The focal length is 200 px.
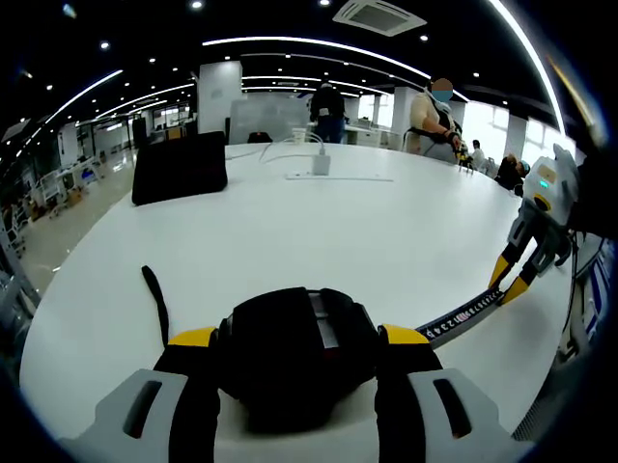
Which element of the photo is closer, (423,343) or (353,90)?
(423,343)

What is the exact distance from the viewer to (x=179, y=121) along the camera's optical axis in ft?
13.687

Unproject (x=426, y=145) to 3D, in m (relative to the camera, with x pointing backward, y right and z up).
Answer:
(-1.201, 0.889, 0.657)

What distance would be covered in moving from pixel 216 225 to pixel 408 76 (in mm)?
6517

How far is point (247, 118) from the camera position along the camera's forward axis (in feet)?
3.292

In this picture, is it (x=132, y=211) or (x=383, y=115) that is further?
(x=383, y=115)

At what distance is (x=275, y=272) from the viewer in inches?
8.70

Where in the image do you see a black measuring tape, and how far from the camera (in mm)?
[463, 316], 147 mm

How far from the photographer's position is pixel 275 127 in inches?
41.08

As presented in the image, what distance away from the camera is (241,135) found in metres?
1.030

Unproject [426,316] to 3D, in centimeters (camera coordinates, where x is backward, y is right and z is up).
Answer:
(-17.2, 12.5, -8.5)

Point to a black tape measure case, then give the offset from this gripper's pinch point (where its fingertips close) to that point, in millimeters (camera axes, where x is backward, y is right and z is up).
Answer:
[294, 344], offset (44, -7, 16)

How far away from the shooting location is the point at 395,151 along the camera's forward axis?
1111mm

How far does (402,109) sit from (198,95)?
5.795 m

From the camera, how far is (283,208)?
1.142 feet

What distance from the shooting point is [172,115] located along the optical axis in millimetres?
4198

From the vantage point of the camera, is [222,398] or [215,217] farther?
[215,217]

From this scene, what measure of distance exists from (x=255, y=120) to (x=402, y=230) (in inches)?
41.39

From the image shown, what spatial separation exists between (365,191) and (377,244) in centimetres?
21.1
